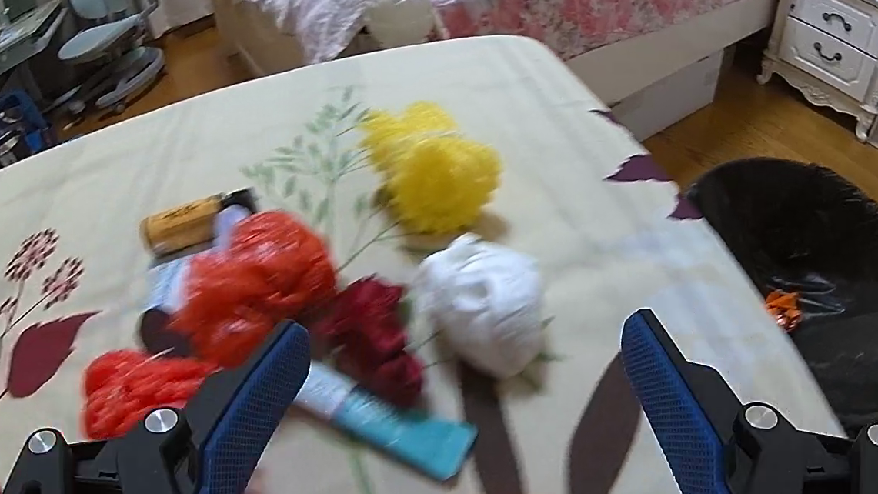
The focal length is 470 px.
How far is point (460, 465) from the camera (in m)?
0.154
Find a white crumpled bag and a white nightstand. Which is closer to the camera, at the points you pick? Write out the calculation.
White crumpled bag: at (485, 302), depth ≈ 16.8 cm
White nightstand: at (836, 36), depth ≈ 124.6 cm
Comparison: 16.8 < 124.6
Closer: white crumpled bag
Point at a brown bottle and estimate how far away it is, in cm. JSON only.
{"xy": [189, 225], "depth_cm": 22.9}
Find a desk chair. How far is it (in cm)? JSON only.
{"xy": [105, 36], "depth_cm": 162.3}
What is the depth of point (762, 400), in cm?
16.4
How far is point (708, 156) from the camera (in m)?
1.290
